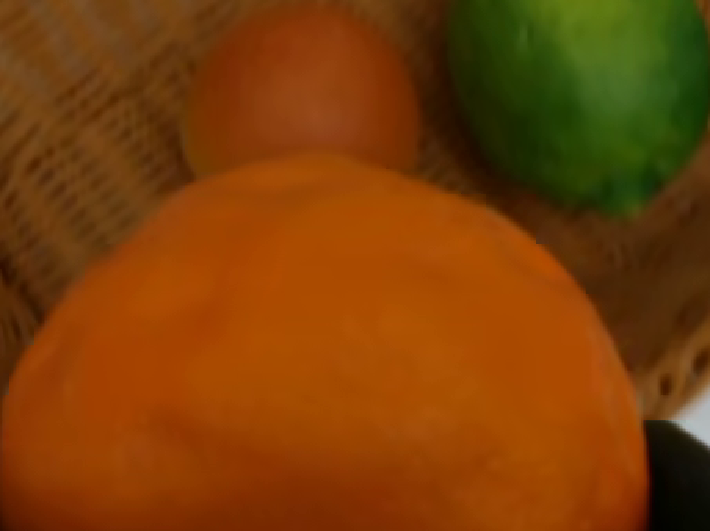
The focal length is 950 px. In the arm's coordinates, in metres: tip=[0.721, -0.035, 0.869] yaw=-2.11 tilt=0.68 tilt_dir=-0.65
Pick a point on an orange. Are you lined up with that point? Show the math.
Orange: at (317, 378)
Spot straight below the gripper: (317, 458)
Error right in the image ≈ -0.004 m
Error up in the image ≈ 0.005 m
Image right, in the arm's axes = (cos(yaw), sin(yaw)) = (cos(-2.11), sin(-2.11)) = (-0.513, -0.858)
Image up, in the arm's axes = (-sin(yaw), cos(yaw)) = (0.858, -0.513)
Move = error right * image right + error up * image up = -0.004 * (-0.513, -0.858) + 0.005 * (0.858, -0.513) = (0.006, 0.001) m
Goal = tip + move = (0.721, -0.035) + (0.006, 0.001) = (0.727, -0.034) m
Distance to move = sqrt(0.006^2 + 0.001^2) = 0.006 m
Lined up (within 0.02 m)? 0.006 < 0.02, so yes
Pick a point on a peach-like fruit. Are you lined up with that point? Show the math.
Peach-like fruit: at (301, 90)
Spot straight below the gripper: (317, 458)
Error right in the image ≈ 0.008 m
Error up in the image ≈ 0.091 m
Image right, in the arm's axes = (cos(yaw), sin(yaw)) = (cos(-2.11), sin(-2.11)) = (-0.513, -0.858)
Image up, in the arm's axes = (-sin(yaw), cos(yaw)) = (0.858, -0.513)
Move = error right * image right + error up * image up = 0.008 * (-0.513, -0.858) + 0.091 * (0.858, -0.513) = (0.074, -0.054) m
Goal = tip + move = (0.721, -0.035) + (0.074, -0.054) = (0.795, -0.089) m
Distance to move = sqrt(0.074^2 + (-0.054)^2) = 0.092 m
Lined up (within 0.02 m)? 0.092 >= 0.02, so no
